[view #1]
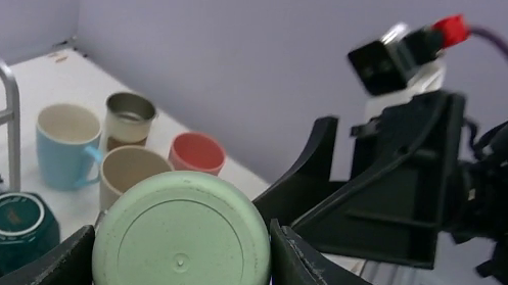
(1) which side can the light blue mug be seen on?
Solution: Left
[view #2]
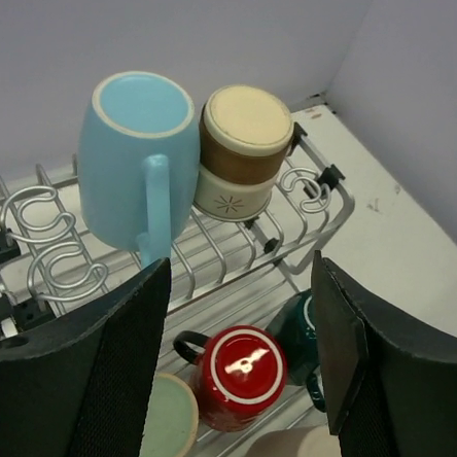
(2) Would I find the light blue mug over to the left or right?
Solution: Left
